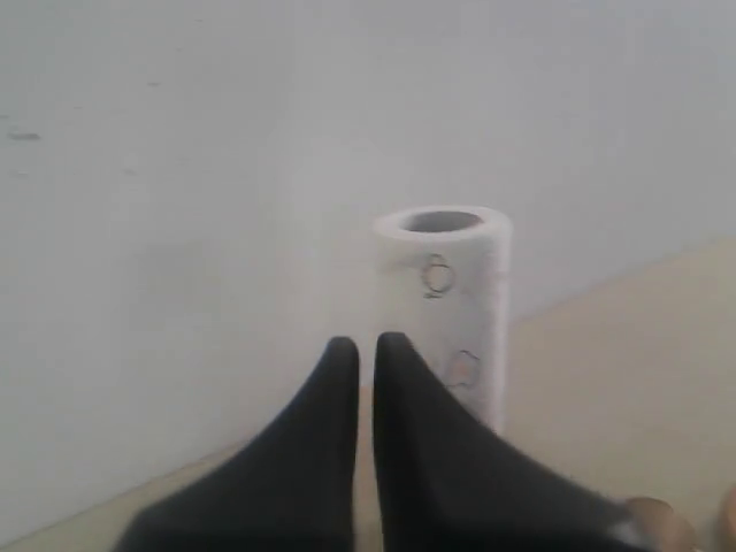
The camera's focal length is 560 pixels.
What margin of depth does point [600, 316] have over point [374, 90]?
6.9 inches
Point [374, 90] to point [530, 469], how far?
19.1 inches
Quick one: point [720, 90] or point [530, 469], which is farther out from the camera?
Point [720, 90]
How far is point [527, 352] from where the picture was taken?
24.8 inches
